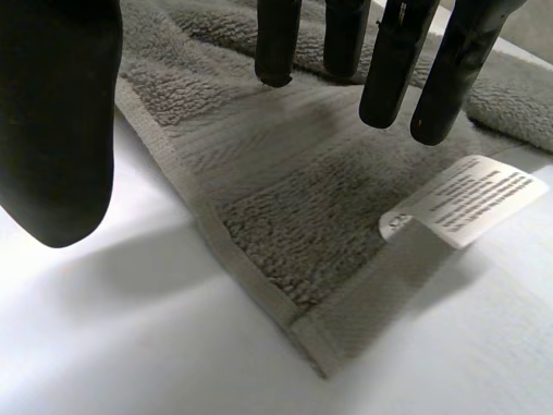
Work out how far the surface at [44, 355] is from the camera's viewpoint. Give it in m. Tell me briefly.
The camera is 0.124 m from the surface at [44, 355].
Tell me how far into the scene the surface at [72, 325] sits, measured from the camera. Give it in m. Tell me briefly.
About 0.131 m.
Checking: how far is the surface at [23, 407] from my camera right now, in m? Tell me briefly.
0.115 m from the camera.
Given the surface at [508, 258] and the surface at [430, 394], return the one closer to the camera. Tell me briefly.
The surface at [430, 394], I think.
Depth estimate for the surface at [209, 404], please. Give it in m. Tell me briefly.
0.125 m.
